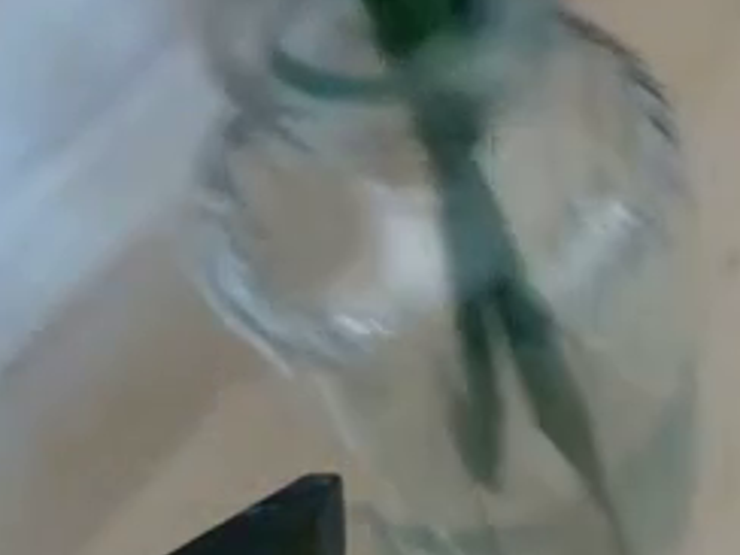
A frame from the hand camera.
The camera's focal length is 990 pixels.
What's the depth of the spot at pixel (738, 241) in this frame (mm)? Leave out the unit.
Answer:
195
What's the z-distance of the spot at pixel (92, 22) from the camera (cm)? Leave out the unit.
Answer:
31.1
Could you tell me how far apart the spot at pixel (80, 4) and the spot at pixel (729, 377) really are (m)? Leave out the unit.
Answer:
0.233
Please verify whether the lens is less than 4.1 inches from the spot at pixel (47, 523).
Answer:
no
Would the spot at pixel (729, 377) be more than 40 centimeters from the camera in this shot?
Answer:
no
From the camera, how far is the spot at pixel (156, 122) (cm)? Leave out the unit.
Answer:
27.1
